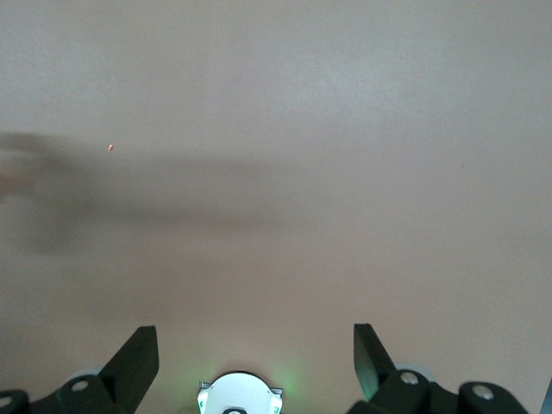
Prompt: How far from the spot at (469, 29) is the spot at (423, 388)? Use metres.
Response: 0.628 m

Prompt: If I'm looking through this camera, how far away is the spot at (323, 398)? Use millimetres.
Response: About 760 mm from the camera.

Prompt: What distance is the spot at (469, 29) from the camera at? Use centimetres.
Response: Estimated at 54.5 cm.

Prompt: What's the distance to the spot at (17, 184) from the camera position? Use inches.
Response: About 25.3 in.

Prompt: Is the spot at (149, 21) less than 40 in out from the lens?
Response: yes

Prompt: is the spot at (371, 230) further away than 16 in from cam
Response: yes

